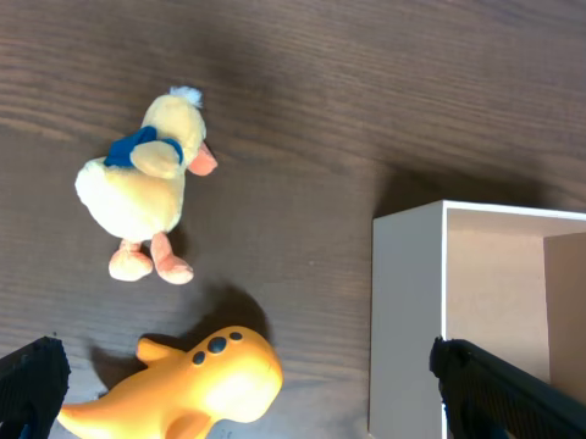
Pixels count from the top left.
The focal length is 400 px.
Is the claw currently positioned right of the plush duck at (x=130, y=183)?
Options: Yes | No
Yes
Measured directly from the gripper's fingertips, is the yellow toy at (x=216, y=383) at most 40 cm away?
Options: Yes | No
Yes
